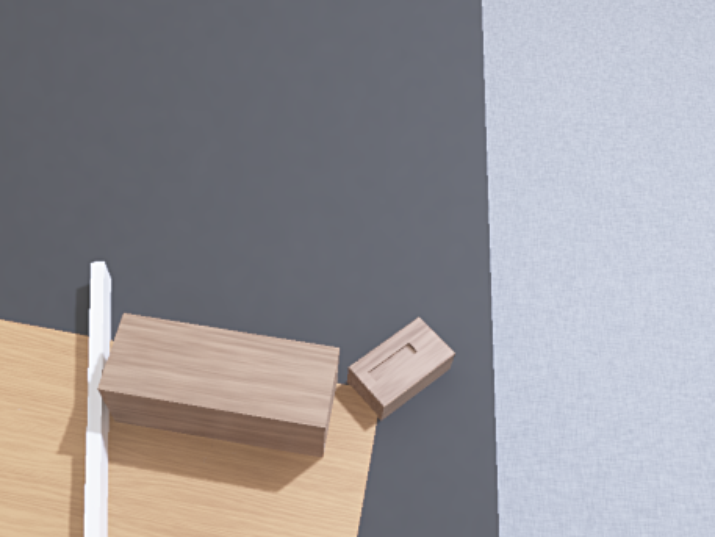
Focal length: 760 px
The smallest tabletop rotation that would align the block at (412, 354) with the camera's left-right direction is 40°.
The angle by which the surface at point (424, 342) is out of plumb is 89°.
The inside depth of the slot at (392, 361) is 0.3 centimeters.
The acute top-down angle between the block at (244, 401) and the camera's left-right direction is 8°.
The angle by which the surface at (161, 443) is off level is 0°.
